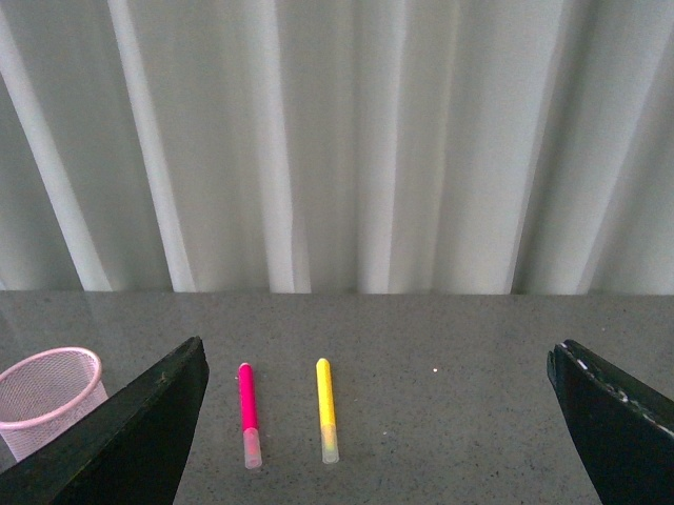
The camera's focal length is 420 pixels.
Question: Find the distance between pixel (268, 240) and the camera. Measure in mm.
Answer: 625

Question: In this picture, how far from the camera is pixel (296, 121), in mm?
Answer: 532

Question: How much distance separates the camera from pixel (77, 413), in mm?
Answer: 338

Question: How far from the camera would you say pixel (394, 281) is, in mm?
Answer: 658

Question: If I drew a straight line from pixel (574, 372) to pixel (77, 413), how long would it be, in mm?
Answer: 376

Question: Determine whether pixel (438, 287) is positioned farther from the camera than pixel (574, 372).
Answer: Yes

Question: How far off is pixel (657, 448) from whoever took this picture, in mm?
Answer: 69

